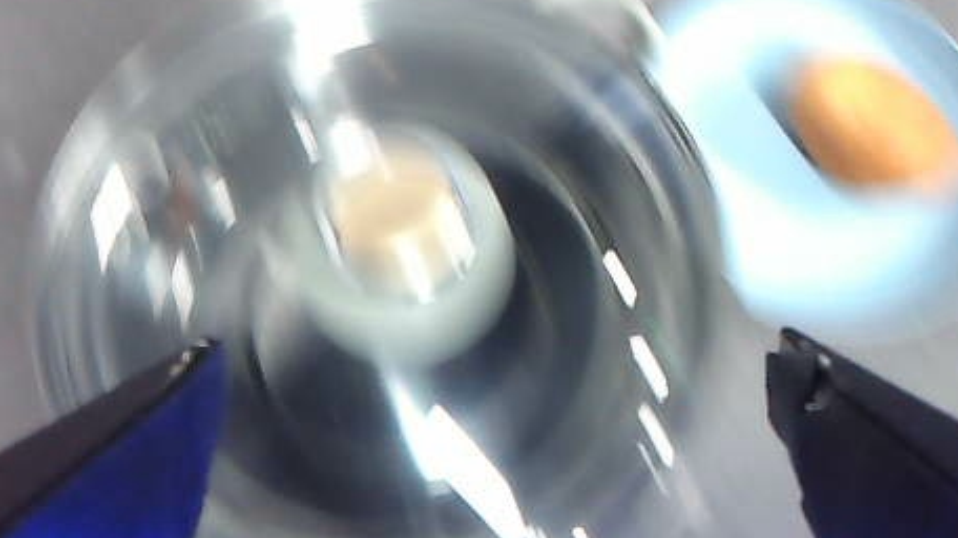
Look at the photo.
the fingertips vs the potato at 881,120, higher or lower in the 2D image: Lower
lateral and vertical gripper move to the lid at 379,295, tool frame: Left by 1.5 inches; down by 2.7 inches
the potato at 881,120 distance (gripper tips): 15.1 inches
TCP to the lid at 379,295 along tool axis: 5.8 inches
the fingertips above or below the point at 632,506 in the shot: Above
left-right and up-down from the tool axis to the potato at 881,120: Right by 7.2 inches; down by 2.7 inches
